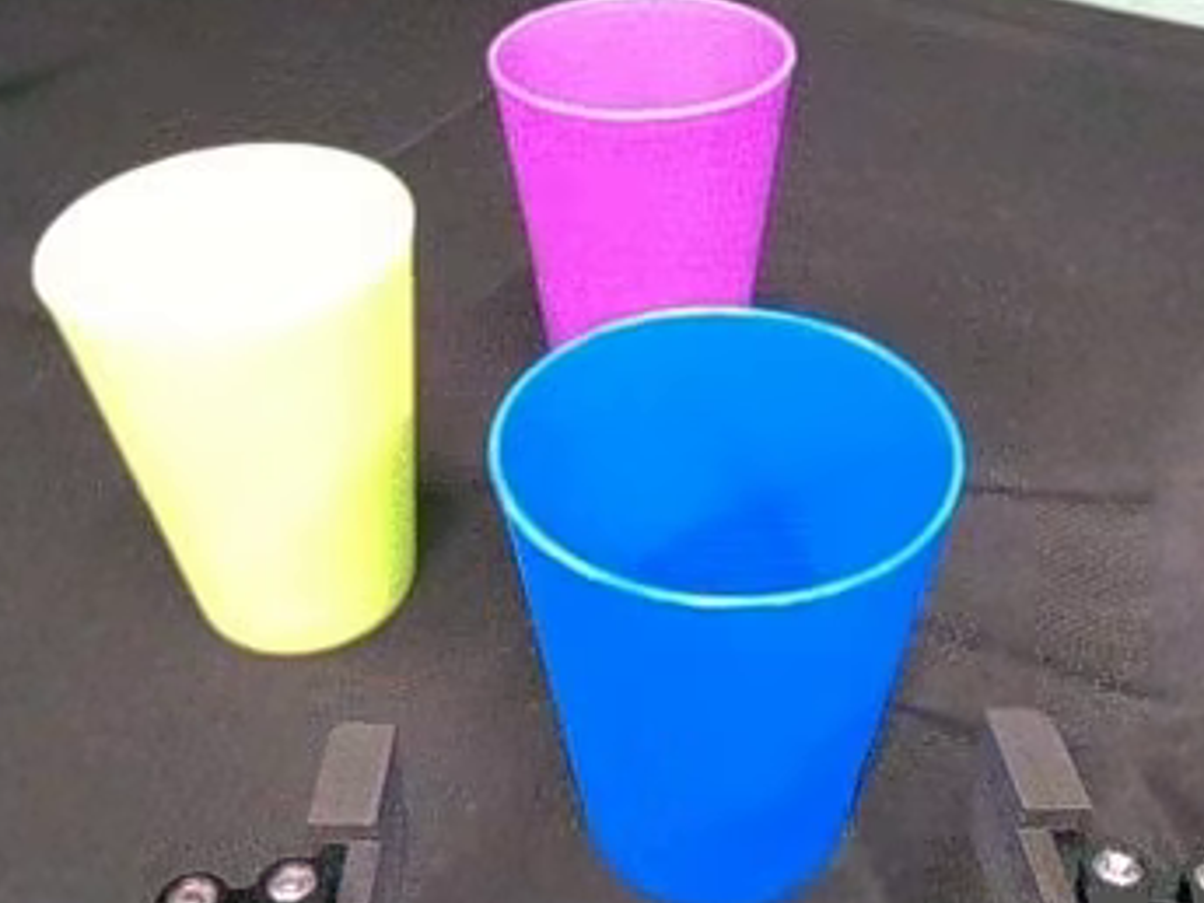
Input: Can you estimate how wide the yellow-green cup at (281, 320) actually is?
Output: around 5.2cm
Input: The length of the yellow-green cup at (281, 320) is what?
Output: around 9.3cm
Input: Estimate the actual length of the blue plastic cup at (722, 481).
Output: around 8.8cm
